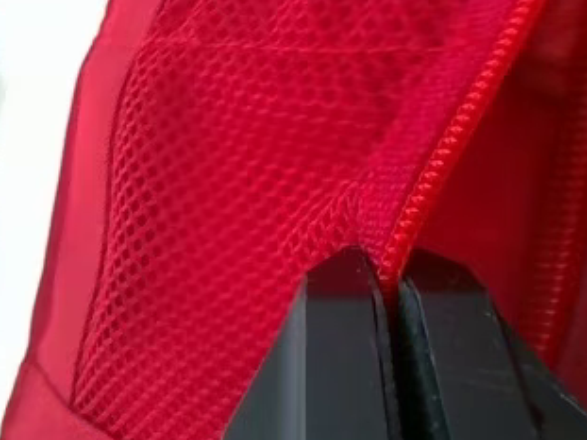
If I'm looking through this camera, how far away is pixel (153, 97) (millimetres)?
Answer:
150 millimetres
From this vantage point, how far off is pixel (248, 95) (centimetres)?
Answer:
13.6 centimetres
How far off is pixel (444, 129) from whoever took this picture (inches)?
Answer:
3.6 inches
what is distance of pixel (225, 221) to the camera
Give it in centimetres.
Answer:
13.4 centimetres
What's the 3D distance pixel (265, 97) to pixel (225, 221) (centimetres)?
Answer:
2.4 centimetres
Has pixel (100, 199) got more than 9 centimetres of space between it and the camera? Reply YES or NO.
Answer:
YES
